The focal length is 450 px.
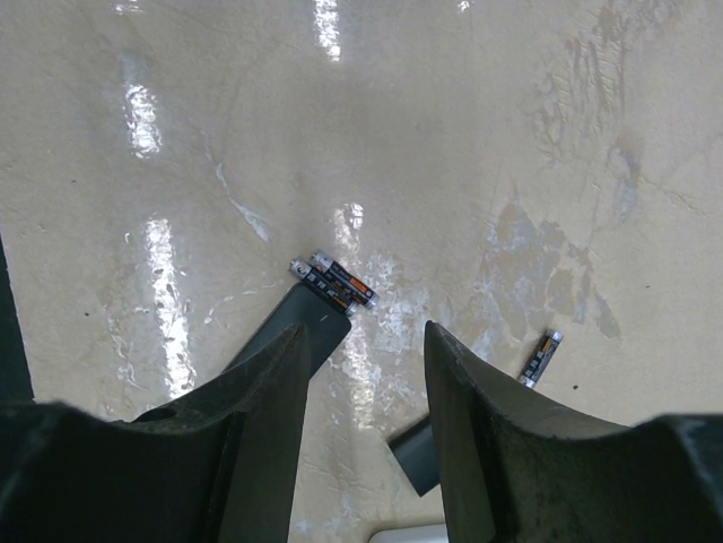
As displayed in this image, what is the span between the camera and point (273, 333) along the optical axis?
0.753 ft

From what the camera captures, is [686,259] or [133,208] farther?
[686,259]

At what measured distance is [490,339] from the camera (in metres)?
0.267

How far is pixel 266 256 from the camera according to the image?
235 mm

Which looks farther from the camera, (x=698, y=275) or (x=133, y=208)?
(x=698, y=275)

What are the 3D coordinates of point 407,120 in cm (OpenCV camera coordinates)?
(2.0, -8.6, 24.1)

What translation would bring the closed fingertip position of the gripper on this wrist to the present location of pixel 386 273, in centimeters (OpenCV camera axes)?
(1.1, -2.1, 10.0)

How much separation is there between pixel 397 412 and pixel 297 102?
180mm

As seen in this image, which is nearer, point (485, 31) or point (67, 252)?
point (67, 252)

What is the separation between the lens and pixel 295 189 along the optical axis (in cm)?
23.4

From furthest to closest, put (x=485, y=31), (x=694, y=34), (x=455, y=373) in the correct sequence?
(x=694, y=34) > (x=485, y=31) > (x=455, y=373)

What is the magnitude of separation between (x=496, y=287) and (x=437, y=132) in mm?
96

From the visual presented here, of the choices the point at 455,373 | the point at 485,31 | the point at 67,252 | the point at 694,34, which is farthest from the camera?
the point at 694,34

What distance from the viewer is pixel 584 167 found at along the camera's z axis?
10.50 inches

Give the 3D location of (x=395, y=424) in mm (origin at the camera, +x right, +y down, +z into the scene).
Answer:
(15, 86, 261)

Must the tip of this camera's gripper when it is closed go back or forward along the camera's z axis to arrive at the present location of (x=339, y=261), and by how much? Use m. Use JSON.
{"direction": "forward", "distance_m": 0.094}

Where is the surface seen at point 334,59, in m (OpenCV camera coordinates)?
(-0.018, -0.114, 0.230)

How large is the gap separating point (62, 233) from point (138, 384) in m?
0.083

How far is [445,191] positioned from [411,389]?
0.379 feet

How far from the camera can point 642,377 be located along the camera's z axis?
293 mm

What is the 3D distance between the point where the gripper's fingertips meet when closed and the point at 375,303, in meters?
0.092

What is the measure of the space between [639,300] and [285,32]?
0.266 meters

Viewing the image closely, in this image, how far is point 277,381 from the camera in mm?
96

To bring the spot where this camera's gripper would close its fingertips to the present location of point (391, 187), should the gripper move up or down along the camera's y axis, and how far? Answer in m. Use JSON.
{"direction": "up", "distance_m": 0.068}

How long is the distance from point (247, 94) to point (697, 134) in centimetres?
27.7

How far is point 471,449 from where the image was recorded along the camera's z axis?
8.0cm

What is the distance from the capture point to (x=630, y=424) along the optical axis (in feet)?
0.972
